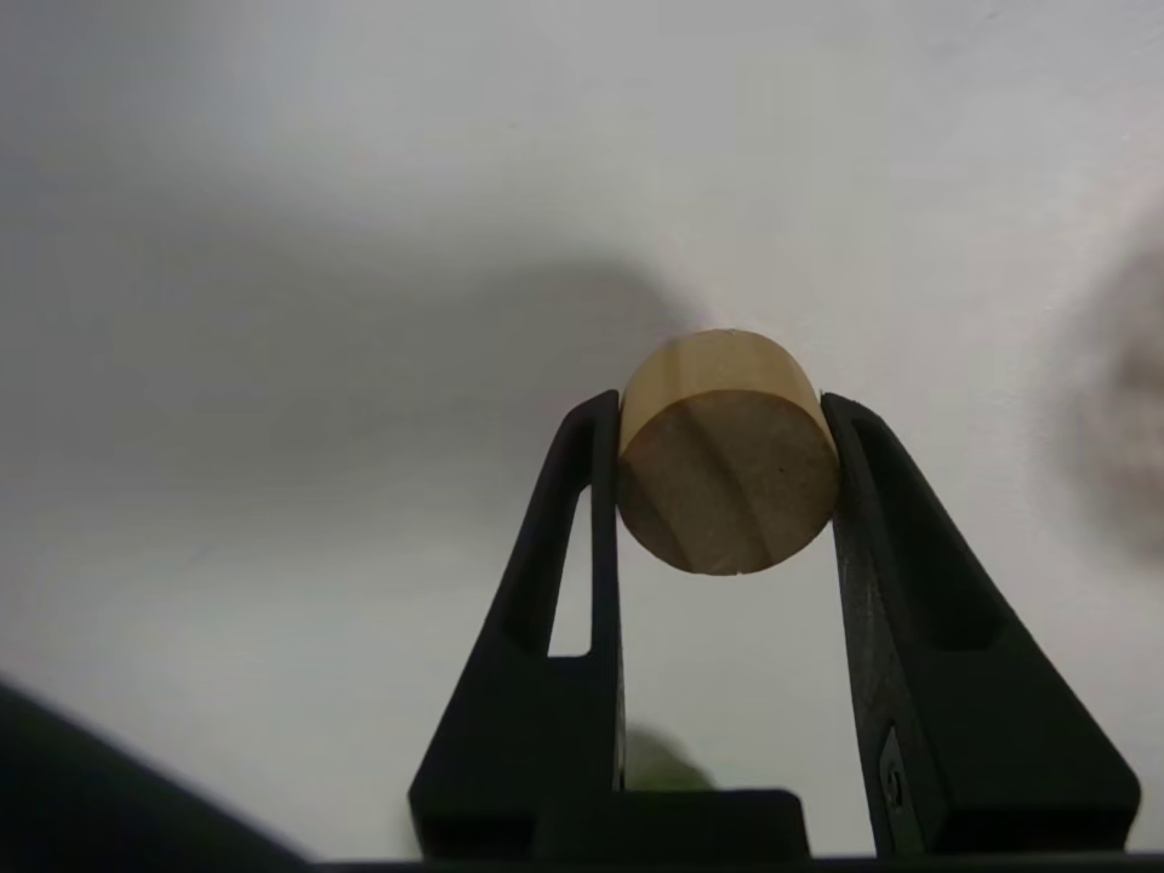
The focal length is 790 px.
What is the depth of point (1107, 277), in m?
0.15
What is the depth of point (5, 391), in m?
0.16
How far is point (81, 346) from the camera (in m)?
0.15
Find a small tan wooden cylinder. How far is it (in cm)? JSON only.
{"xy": [730, 462], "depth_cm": 11.1}
